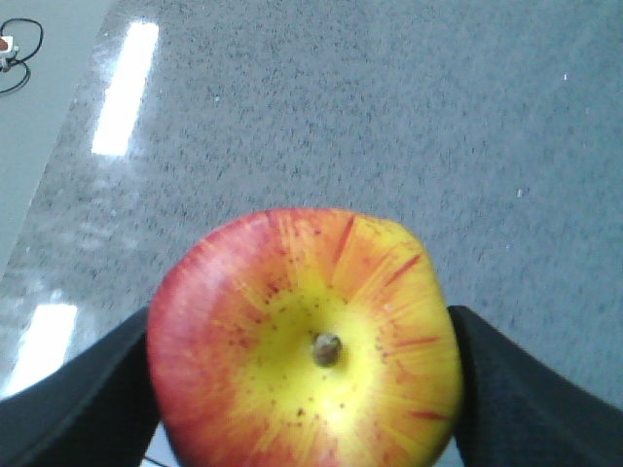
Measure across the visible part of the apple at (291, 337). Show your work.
True size: about 5.9 cm
Edges: (147, 337), (455, 337)
Apparent size = 455 - 147 = 308 px
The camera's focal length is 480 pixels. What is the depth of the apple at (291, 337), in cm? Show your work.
Depth = focal length * true size / apparent size = 480 * 5.9 / 308 = 9.2 cm
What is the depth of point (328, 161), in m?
0.408
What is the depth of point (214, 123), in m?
0.423
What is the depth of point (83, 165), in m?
0.389
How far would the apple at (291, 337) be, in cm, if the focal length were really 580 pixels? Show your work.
Depth = focal length * true size / apparent size = 580 * 5.9 / 308 = 11.1 cm
